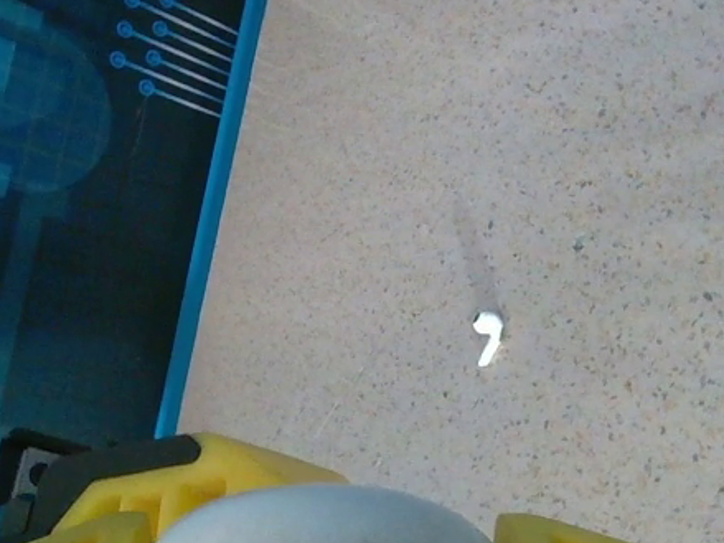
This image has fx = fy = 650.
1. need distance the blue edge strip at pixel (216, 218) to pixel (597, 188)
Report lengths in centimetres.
50.2
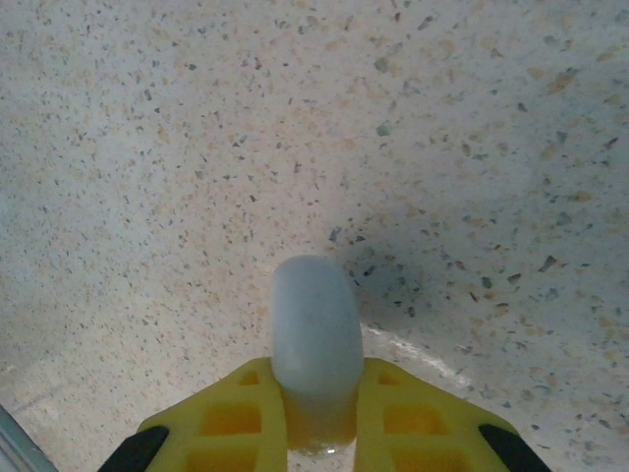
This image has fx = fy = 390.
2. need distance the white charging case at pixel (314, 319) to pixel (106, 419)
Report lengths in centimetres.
24.9
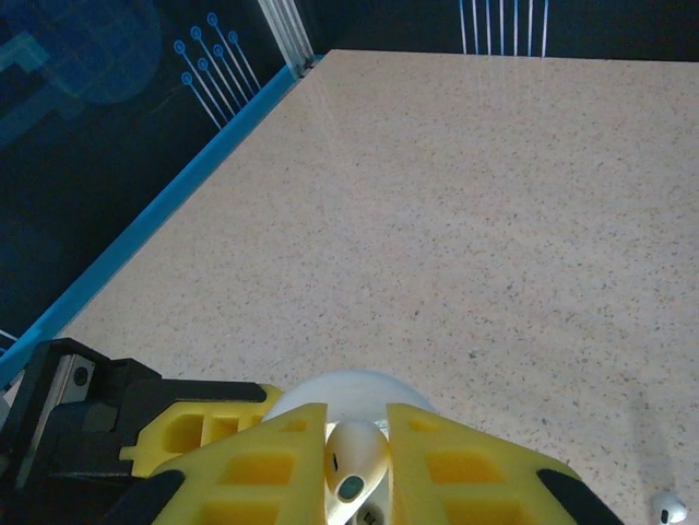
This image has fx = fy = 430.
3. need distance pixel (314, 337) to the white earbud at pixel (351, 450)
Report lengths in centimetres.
33.2
